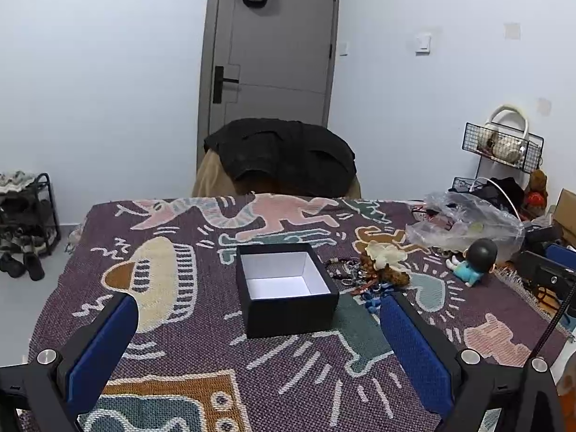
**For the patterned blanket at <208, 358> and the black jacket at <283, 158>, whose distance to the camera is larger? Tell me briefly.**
Farther: the black jacket

